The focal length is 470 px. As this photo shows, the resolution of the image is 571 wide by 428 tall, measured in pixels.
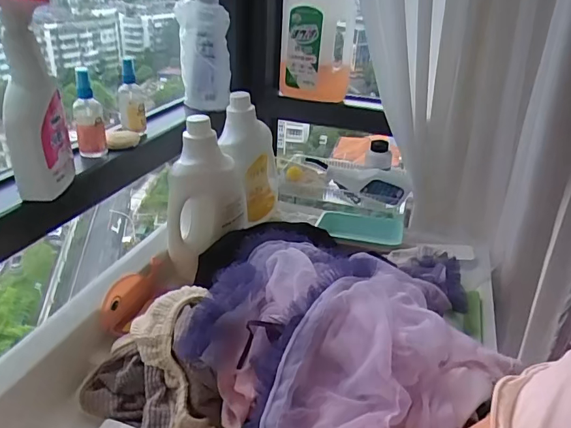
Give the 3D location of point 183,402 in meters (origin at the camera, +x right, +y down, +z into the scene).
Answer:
(-0.125, 0.231, 0.571)

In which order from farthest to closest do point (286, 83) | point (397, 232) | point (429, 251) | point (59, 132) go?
1. point (286, 83)
2. point (397, 232)
3. point (429, 251)
4. point (59, 132)

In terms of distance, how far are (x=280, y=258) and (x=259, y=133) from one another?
414 mm

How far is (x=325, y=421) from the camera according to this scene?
1.604 ft

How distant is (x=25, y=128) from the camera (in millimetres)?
560

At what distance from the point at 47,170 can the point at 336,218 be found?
1.922 feet

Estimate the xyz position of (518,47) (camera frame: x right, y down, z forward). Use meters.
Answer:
(0.413, -0.295, 0.828)

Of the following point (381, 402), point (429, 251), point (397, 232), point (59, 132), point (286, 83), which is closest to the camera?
point (381, 402)

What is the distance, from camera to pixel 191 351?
0.552 m

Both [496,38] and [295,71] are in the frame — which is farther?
[295,71]

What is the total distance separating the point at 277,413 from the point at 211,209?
1.313 ft

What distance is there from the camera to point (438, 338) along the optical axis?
19.99 inches

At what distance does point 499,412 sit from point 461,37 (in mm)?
706

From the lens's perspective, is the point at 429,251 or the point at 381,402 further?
the point at 429,251

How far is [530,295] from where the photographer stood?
1.001 m

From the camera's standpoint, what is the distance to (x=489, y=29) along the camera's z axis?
2.874 ft

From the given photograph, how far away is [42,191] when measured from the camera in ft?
1.941

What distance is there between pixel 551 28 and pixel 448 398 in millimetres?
601

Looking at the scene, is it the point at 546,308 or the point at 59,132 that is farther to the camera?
the point at 546,308

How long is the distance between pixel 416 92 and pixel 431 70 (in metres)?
0.088

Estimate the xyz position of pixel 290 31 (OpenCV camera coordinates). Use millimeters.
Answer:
(11, -401, 1025)

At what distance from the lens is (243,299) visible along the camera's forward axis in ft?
1.890

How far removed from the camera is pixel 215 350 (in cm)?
57.6
